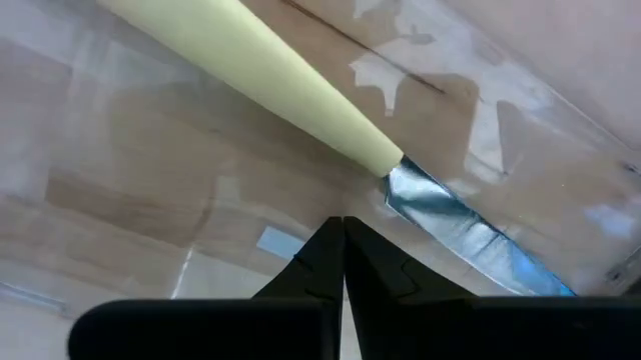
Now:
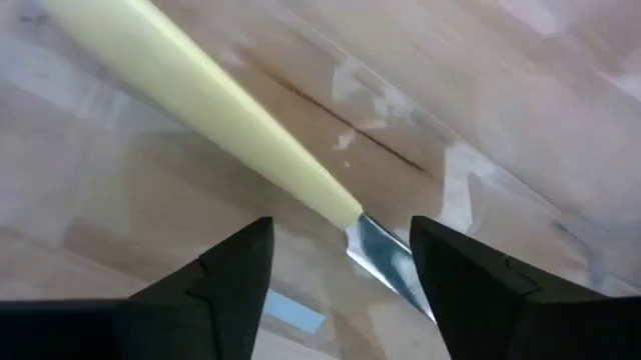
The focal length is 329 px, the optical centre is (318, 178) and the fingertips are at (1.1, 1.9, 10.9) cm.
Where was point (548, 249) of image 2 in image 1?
[607, 192]
